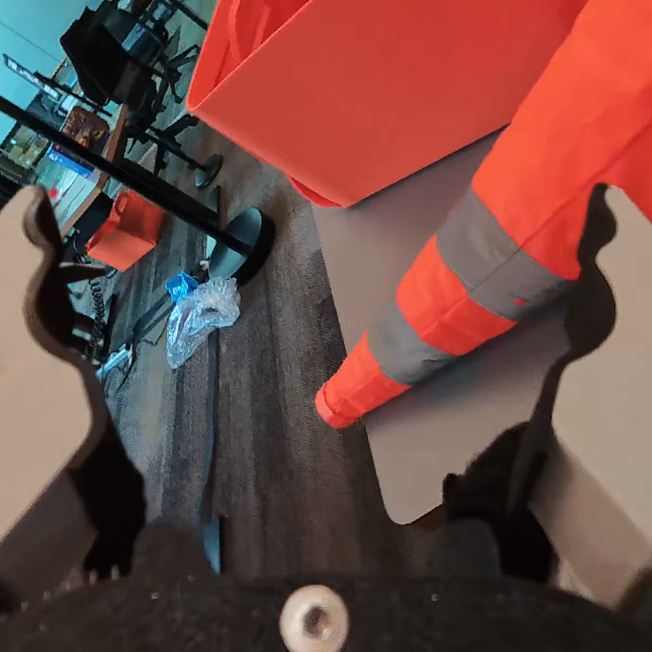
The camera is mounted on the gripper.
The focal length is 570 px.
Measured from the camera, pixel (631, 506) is 67 mm away.
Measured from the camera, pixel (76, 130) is 2438 mm away.
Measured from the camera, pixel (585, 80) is 358 mm away.
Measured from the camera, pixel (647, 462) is 71 mm away.
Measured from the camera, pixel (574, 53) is 369 mm away.
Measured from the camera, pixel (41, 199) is 114 mm away.
